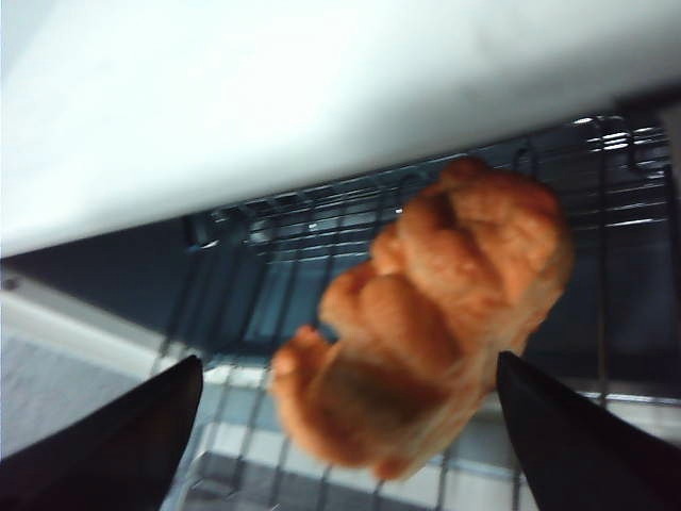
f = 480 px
**Question:** Hey, which is nearer the camera, the surface at 372,297 or the surface at 635,203?
Options: the surface at 635,203 | the surface at 372,297
**Answer:** the surface at 372,297

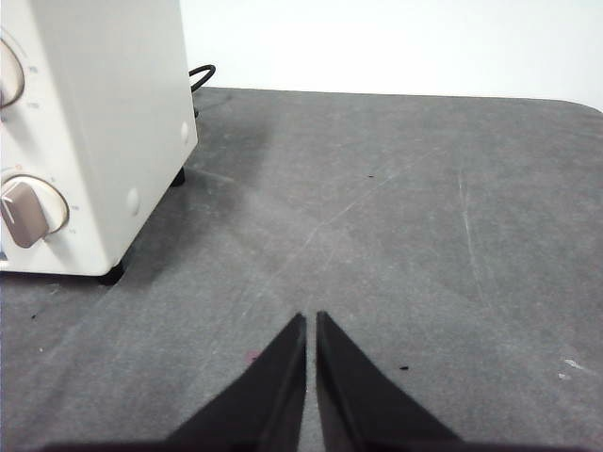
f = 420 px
**Question:** Hey, which is nearer the camera, the surface at 330,182 or the surface at 391,318?
Options: the surface at 330,182 | the surface at 391,318
**Answer:** the surface at 391,318

